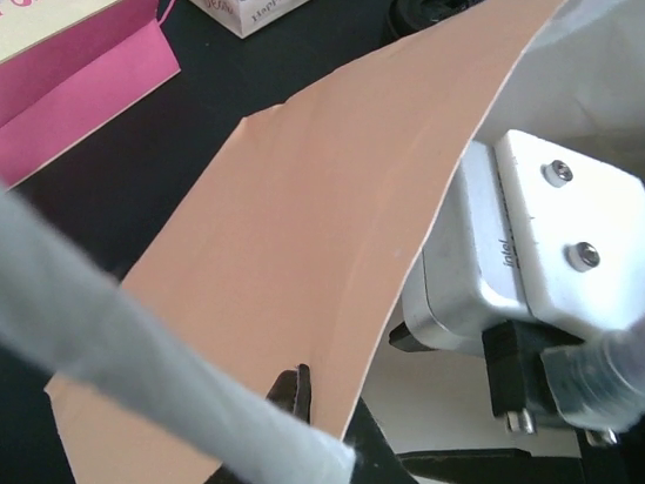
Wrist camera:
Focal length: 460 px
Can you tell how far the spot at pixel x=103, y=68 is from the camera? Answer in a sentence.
In this image, the depth of the spot at pixel x=103, y=68 is roughly 40.7cm.
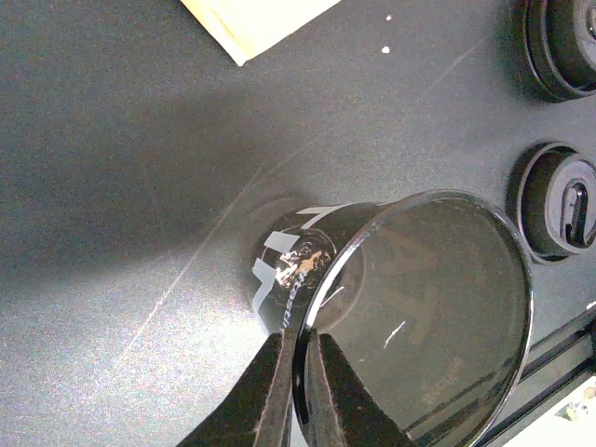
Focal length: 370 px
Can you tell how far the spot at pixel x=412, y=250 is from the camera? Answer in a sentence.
In this image, the depth of the spot at pixel x=412, y=250 is roughly 15.6cm.
